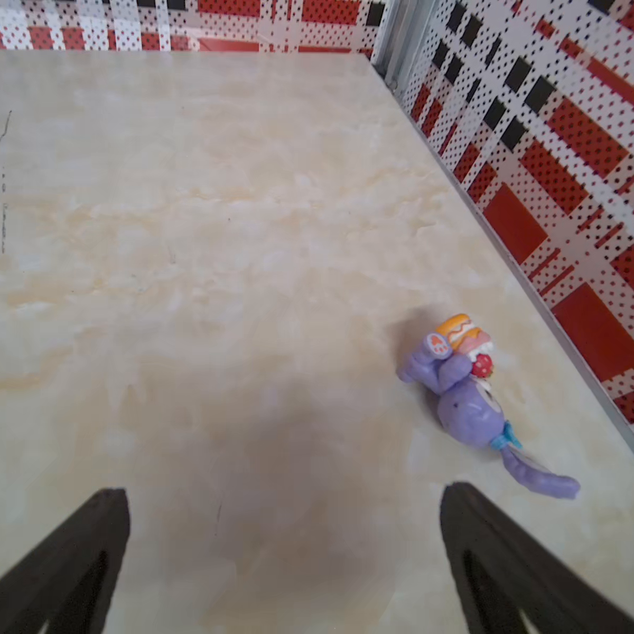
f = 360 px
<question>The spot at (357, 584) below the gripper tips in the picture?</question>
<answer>yes</answer>
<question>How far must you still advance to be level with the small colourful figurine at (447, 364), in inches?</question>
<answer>~3.6 inches</answer>
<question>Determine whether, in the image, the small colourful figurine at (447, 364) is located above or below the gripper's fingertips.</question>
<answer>above</answer>
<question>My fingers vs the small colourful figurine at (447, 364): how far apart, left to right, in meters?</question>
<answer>0.086 meters right</answer>
